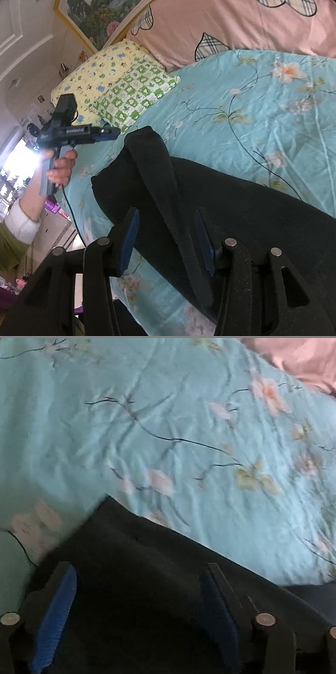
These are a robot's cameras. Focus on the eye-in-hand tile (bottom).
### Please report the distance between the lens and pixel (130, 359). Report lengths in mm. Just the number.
322

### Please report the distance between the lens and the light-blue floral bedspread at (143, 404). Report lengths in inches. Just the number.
12

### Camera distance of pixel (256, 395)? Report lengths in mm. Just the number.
429

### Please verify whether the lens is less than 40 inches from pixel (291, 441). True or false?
True.

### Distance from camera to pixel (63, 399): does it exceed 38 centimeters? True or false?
False.

